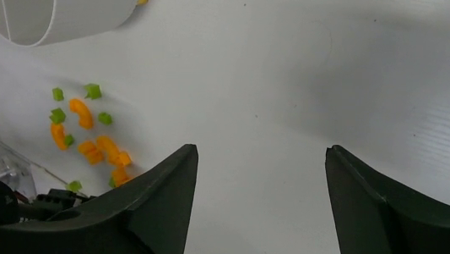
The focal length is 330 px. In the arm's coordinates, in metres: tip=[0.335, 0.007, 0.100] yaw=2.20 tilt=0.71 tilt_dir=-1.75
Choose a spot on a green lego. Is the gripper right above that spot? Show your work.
Green lego: pixel (93, 88)
Going straight down, the gripper lands at: (343, 83)
Offset right in the image ≈ -0.297 m
Offset up in the image ≈ -0.049 m
Image right, in the arm's axes = (cos(yaw), sin(yaw)) = (cos(2.20), sin(2.20)) = (-0.589, 0.808)
Image up, in the arm's axes = (-sin(yaw), cos(yaw)) = (-0.808, -0.589)
Move = offset right · image right + offset up · image up = -0.297 · (-0.589, 0.808) + (-0.049) · (-0.808, -0.589) = (0.215, -0.211) m
Goal = tip + move = (0.335, 0.007) + (0.215, -0.211) = (0.550, -0.204) m
Distance to move = √(0.215² + (-0.211)²) = 0.301 m
Lined up (within 0.02 m)? 0.301 ≥ 0.02, so no
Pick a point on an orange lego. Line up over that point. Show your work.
Orange lego: pixel (78, 107)
Going straight down, the gripper lands at: (343, 83)
Offset right in the image ≈ -0.339 m
Offset up in the image ≈ -0.082 m
Image right, in the arm's axes = (cos(yaw), sin(yaw)) = (cos(2.20), sin(2.20)) = (-0.589, 0.808)
Image up, in the arm's axes = (-sin(yaw), cos(yaw)) = (-0.808, -0.589)
Move = offset right · image right + offset up · image up = -0.339 · (-0.589, 0.808) + (-0.082) · (-0.808, -0.589) = (0.266, -0.226) m
Goal = tip + move = (0.335, 0.007) + (0.266, -0.226) = (0.601, -0.219) m
Distance to move = √(0.266² + (-0.226)²) = 0.349 m
Lined up already (within 0.02 m)? 0.349 ≥ 0.02, so no
